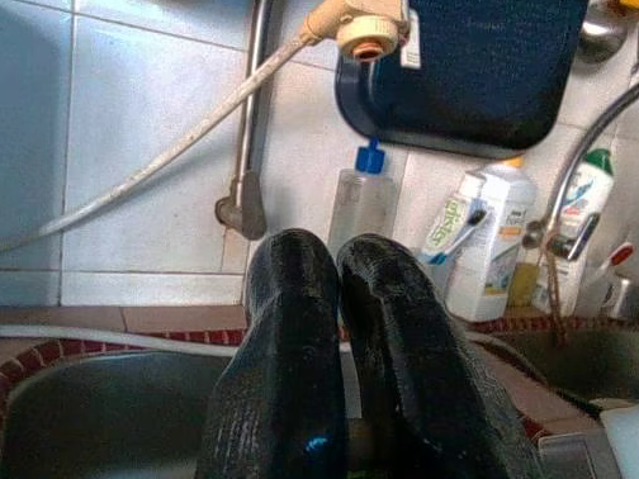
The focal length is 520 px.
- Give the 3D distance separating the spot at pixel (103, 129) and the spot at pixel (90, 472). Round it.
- roughly 0.30 m
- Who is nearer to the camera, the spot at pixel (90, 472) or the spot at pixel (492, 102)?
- the spot at pixel (90, 472)
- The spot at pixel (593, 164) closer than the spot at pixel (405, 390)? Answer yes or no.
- no
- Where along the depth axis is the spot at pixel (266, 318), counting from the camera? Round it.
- roughly 0.07 m
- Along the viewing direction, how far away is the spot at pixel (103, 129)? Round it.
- roughly 0.47 m
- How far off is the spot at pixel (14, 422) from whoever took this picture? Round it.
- roughly 0.35 m
